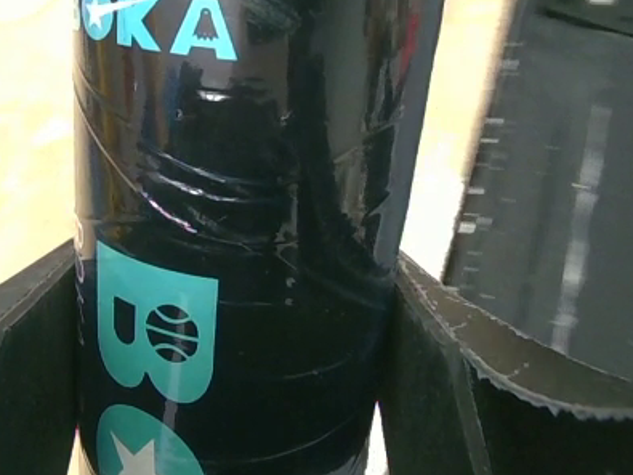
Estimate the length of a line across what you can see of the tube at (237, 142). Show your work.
Real span ≈ 5.4 cm
Edge pixels: (76, 142), (417, 142)
Span in pixels = 417 - 76 = 341 px
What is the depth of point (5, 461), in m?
0.091
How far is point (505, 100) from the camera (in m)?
0.385
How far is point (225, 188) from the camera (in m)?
0.087
